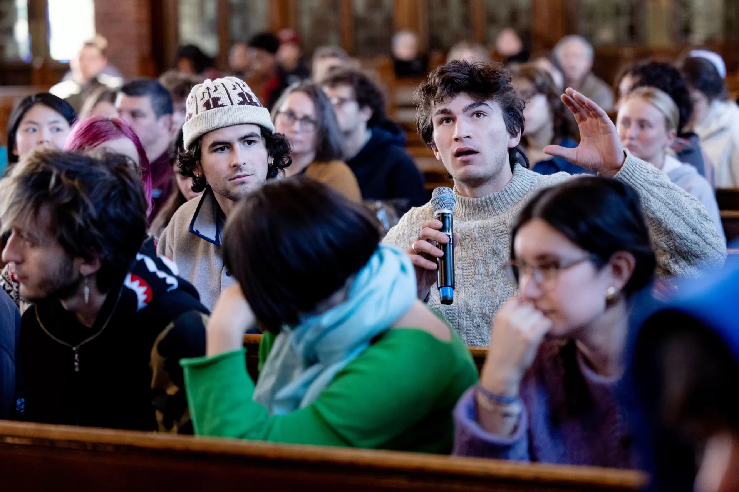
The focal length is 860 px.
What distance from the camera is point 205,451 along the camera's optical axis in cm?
123

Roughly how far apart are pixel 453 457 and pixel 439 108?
1.36 m

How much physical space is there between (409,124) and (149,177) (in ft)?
22.1

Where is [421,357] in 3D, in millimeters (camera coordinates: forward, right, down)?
(1391, 84, 180)

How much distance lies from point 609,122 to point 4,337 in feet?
5.36

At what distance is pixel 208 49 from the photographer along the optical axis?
11.2m

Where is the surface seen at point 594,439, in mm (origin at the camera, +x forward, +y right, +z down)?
(1406, 369, 318)

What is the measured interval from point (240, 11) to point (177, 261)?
906 cm

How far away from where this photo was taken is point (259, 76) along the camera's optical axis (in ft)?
26.8

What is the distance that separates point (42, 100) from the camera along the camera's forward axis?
382 cm

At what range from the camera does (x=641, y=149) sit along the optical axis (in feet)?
11.2

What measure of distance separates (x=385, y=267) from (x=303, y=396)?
0.89ft

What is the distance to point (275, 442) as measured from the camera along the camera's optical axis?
1335 millimetres

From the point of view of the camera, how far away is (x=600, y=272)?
4.50 ft

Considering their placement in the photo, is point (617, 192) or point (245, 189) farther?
point (245, 189)

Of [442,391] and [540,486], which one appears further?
[442,391]

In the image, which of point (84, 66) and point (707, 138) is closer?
point (707, 138)

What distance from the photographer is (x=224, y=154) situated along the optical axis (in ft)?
8.21

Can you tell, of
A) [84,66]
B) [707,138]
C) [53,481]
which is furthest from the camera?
[84,66]

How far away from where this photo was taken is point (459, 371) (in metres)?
1.47

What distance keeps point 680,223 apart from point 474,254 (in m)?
0.52

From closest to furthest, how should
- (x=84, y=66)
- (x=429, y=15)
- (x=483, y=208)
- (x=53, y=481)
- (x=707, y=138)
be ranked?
(x=53, y=481), (x=483, y=208), (x=707, y=138), (x=84, y=66), (x=429, y=15)

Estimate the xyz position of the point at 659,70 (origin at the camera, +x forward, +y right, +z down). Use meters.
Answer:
(3.91, 1.32, -0.80)
